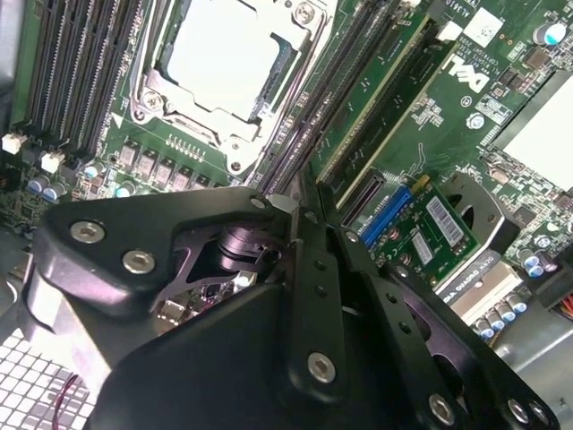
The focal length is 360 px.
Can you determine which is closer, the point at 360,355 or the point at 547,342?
the point at 360,355

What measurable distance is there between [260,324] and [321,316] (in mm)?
14

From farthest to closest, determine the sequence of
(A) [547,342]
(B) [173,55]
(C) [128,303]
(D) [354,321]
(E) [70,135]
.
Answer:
(A) [547,342]
(E) [70,135]
(B) [173,55]
(D) [354,321]
(C) [128,303]

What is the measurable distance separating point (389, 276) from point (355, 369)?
4.8 centimetres

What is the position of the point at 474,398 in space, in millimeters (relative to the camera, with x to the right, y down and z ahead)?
(47, 47, 88)

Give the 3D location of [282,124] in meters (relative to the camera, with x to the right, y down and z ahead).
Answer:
(-0.001, -0.045, 0.180)

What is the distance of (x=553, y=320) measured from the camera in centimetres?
21.2

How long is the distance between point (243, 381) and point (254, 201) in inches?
2.60

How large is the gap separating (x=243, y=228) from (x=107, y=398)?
2.61 inches

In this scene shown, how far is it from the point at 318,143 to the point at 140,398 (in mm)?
151

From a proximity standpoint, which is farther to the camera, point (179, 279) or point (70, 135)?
point (70, 135)

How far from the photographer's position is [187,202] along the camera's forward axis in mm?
100

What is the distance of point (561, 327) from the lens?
0.206 m

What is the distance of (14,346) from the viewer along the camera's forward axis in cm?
18.0

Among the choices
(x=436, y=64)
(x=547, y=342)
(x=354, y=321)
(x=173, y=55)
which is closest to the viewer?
(x=354, y=321)

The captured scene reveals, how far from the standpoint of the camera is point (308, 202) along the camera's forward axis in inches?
5.70

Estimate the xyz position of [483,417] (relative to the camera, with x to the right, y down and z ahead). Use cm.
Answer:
(4.6, 4.8, 8.2)

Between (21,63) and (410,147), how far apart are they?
199 mm

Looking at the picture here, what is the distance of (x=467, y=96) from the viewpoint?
0.169 metres

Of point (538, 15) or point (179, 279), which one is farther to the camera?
point (538, 15)

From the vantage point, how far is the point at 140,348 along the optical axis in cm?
6.2

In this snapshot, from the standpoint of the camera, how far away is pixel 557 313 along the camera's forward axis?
20.0 cm

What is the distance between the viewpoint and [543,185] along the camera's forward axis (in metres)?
0.189
